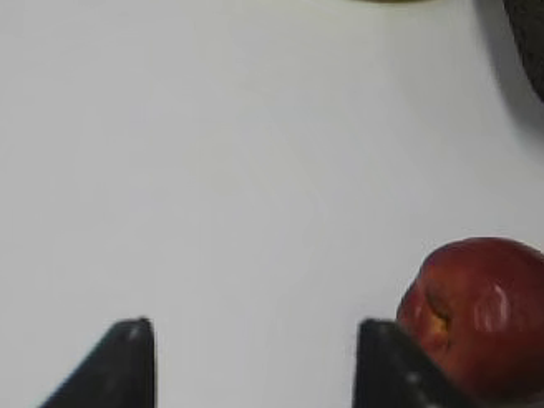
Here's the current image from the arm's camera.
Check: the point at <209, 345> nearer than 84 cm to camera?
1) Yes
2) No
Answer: 1)
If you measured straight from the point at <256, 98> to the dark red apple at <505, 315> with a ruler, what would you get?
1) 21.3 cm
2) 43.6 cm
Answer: 1)
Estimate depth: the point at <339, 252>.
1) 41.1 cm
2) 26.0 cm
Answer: 1)
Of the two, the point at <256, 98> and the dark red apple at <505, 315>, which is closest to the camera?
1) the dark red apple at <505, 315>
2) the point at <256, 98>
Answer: 1)
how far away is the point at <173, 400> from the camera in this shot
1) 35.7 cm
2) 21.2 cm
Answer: 1)
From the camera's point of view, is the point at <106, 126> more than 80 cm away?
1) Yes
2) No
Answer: 2)
